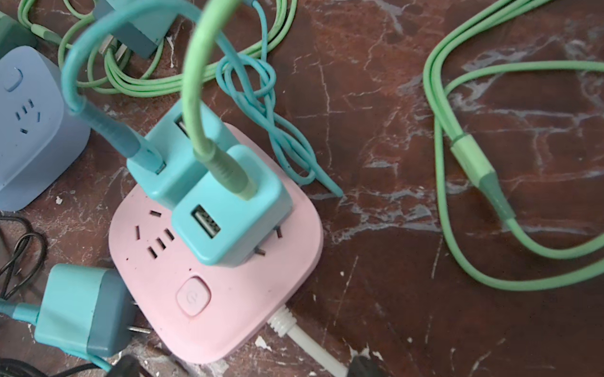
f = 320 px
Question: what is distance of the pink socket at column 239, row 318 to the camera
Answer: 14.7 cm

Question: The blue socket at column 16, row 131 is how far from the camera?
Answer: 18.8 cm

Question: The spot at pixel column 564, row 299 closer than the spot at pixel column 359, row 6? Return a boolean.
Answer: true

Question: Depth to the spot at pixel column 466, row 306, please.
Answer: 16.9 cm

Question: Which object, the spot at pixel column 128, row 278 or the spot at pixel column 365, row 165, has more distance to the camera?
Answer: the spot at pixel column 365, row 165

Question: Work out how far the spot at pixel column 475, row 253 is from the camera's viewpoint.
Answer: 17.4 cm

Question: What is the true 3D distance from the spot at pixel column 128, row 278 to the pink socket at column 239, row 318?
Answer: 6.3 cm

